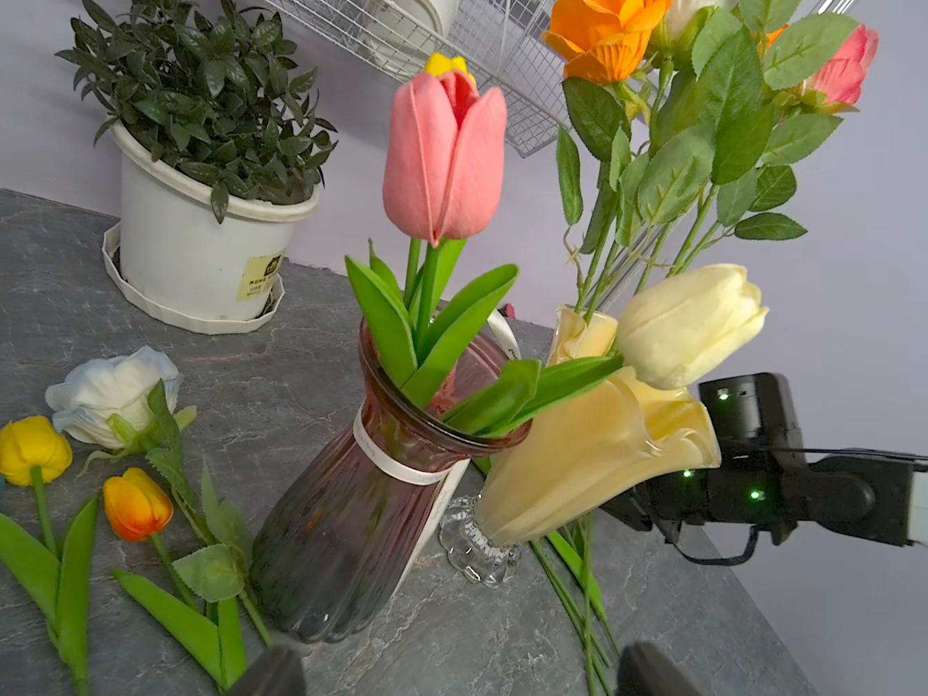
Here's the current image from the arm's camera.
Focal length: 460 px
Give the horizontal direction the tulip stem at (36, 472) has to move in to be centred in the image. Right
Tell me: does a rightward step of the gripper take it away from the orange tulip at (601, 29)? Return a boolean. False
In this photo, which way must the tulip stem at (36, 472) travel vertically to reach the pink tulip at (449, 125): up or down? Up
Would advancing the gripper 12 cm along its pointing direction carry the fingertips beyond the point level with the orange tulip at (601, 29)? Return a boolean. False
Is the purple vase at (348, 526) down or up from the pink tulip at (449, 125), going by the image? Down
